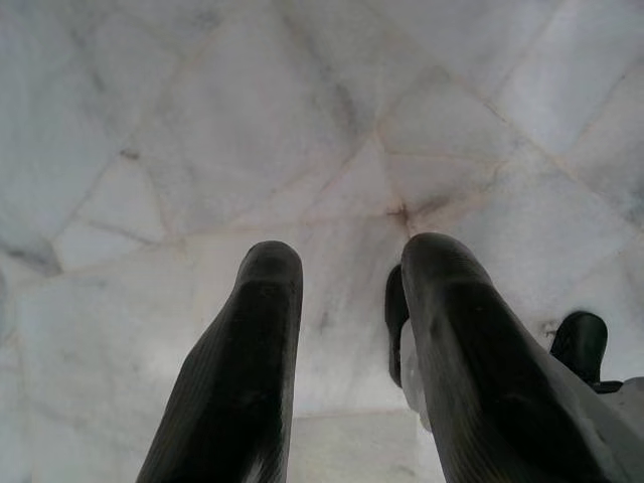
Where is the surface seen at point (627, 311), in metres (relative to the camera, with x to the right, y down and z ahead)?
(0.470, 0.112, 0.625)

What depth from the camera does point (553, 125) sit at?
62.8 centimetres

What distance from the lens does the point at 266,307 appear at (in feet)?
0.233

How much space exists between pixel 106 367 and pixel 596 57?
953 millimetres

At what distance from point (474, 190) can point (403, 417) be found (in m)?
0.382

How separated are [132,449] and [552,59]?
37.56 inches

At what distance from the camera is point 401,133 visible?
0.641 m

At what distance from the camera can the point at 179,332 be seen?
0.681 meters

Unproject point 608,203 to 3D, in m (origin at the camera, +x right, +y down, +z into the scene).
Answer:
(0.440, -0.056, 0.625)

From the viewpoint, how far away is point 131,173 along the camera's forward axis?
67.8cm

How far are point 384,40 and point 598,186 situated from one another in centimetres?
40.6

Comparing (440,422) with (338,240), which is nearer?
(440,422)

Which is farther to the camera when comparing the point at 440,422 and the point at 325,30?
the point at 325,30

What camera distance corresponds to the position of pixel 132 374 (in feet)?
2.274

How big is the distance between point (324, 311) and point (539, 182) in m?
0.396

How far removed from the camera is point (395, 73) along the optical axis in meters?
0.641

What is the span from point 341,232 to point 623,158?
0.453m

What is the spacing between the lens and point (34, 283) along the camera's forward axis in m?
0.701

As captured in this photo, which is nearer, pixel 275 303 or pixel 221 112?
pixel 275 303

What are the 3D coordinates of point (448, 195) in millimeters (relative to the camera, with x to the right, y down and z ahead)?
(193, -69, 638)

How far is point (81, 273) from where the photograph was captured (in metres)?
0.693
